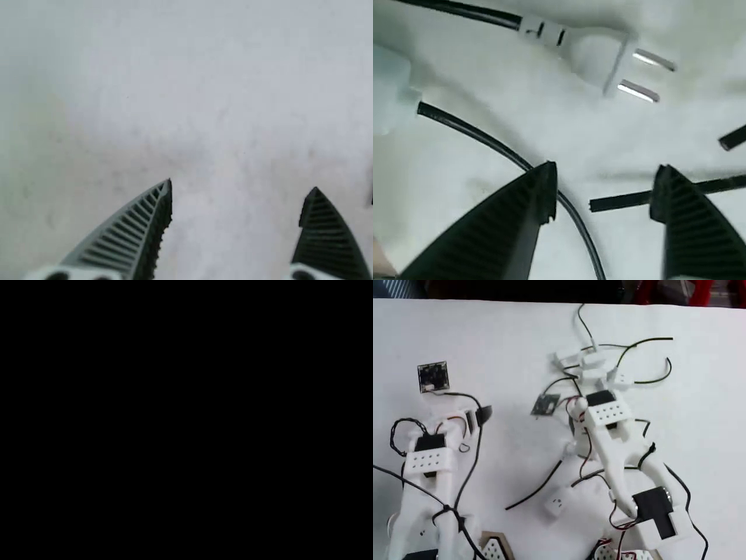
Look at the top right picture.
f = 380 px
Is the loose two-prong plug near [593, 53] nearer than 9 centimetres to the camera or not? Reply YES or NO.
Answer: NO
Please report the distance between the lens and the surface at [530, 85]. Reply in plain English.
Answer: 14.5 centimetres or so.
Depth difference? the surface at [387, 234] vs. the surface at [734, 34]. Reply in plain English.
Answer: The surface at [387, 234] is 6.7 centimetres farther back.
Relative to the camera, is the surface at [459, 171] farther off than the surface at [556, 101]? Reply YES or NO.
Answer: YES
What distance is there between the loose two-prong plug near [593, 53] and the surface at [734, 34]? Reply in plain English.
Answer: Estimated: 5.0 centimetres.
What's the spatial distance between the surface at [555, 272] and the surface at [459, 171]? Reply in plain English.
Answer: 7.4 centimetres
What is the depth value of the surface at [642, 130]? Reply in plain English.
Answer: Roughly 15.0 centimetres from the viewpoint.
